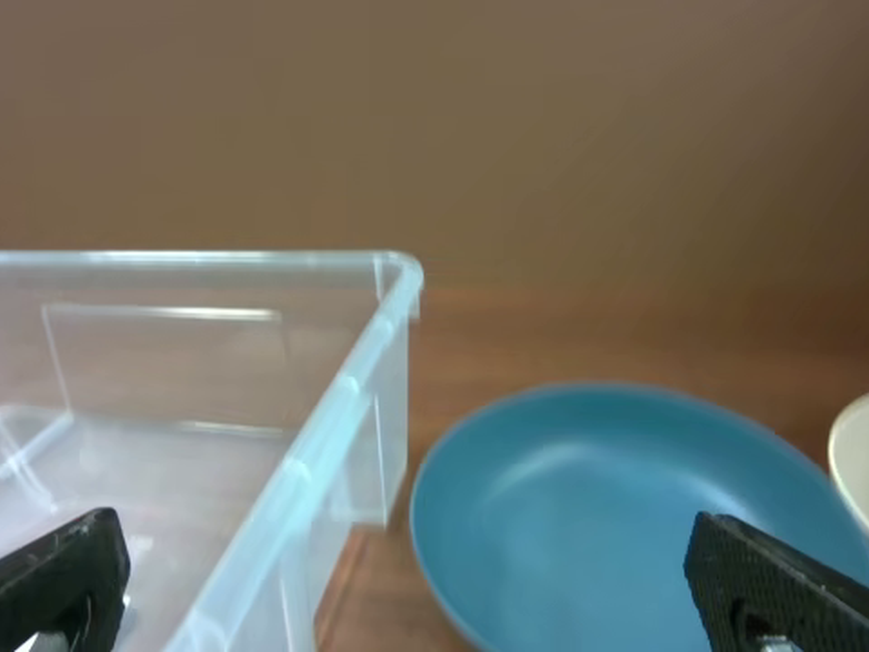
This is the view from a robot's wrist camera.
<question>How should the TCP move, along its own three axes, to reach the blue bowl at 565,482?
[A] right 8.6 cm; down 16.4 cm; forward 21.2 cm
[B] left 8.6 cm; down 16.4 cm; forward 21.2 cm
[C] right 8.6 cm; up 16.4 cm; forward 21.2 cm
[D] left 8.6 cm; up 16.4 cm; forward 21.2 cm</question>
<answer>A</answer>
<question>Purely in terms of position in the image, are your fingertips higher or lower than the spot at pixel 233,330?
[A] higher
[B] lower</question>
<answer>B</answer>
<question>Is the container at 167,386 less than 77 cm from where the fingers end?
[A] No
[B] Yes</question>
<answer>B</answer>
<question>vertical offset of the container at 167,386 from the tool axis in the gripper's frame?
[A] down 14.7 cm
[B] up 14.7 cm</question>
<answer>A</answer>
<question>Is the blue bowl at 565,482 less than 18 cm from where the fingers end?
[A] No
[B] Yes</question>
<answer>A</answer>
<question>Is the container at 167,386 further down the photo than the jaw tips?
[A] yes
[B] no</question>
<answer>B</answer>
